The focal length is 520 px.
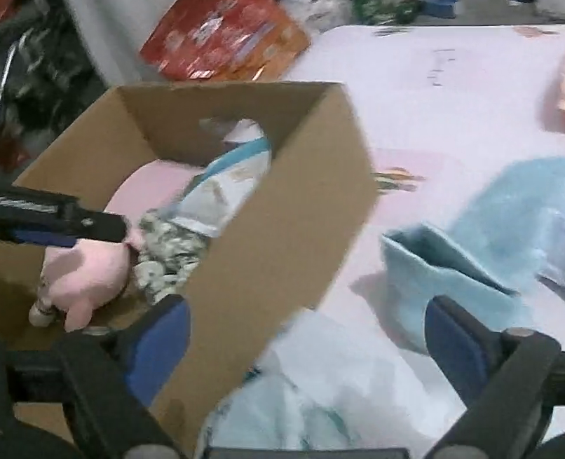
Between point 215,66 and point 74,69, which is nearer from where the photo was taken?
point 215,66

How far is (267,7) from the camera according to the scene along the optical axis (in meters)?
1.607

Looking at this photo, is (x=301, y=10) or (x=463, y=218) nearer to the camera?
(x=463, y=218)

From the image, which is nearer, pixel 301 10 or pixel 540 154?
pixel 540 154

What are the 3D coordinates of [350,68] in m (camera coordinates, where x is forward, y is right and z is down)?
(0.722, 0.097, -0.231)

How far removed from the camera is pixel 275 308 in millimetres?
377

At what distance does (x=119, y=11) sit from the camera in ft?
5.188

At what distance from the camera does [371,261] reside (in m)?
0.457

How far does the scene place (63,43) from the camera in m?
1.879

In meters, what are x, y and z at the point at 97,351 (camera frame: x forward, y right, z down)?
(0.088, -0.033, 0.022)

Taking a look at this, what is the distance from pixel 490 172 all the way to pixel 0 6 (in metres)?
2.201

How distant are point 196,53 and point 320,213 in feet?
4.444

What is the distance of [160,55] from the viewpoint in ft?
5.214

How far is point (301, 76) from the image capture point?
754 mm

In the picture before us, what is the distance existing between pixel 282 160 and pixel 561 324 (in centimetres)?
23.9

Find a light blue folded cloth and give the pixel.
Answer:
(467, 247)

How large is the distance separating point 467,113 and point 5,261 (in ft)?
1.722

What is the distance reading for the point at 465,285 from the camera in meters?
0.324

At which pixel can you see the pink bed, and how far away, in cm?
(474,92), 58.4 cm
